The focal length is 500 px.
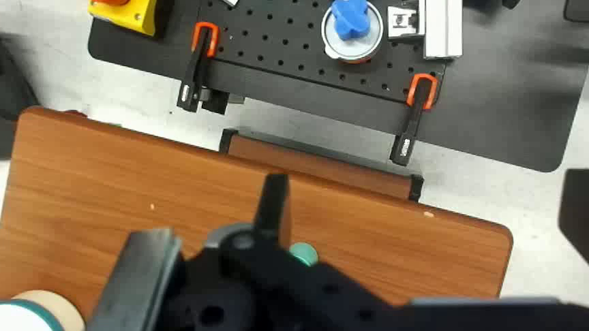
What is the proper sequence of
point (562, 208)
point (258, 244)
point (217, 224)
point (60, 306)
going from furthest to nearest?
point (60, 306) > point (217, 224) > point (562, 208) > point (258, 244)

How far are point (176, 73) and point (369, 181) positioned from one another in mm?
607

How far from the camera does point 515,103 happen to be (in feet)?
1.821

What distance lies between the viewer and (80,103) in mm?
1432

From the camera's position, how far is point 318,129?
1302 mm

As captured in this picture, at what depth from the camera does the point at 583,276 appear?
1.216 metres

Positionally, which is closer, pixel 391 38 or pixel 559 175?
pixel 391 38

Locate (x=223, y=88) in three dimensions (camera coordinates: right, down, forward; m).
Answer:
(-0.087, -0.096, 0.626)

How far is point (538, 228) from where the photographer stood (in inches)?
48.19

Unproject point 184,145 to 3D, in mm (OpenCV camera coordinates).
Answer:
(-129, -24, 604)

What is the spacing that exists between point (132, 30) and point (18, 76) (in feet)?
2.654

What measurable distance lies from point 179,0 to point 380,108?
0.923 ft

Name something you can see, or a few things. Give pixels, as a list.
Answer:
- cup (305,253)

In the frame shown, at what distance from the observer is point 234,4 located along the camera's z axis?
23.45 inches

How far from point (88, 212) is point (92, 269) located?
0.229 feet

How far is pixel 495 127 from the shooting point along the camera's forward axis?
22.18 inches

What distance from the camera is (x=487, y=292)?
1.782ft
